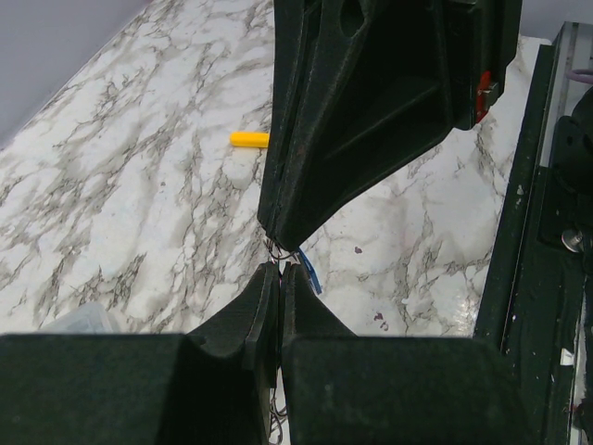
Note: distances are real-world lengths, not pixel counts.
how far pixel <115, 339> from pixel <182, 273>
Write numbers in words. four hundred eleven millimetres
How much farther from the viewer is pixel <182, 273> than pixel <463, 38>? Write numbers in words. three hundred seventeen millimetres
Give me the depth of pixel <407, 26>. Write numbers in words. one hundred eleven millimetres
Report the depth value at pixel <258, 123>. Write numbers in words. five hundred twenty-nine millimetres
Pixel <423, 239> closer than 1000 millimetres to the lens? Answer yes or no. yes
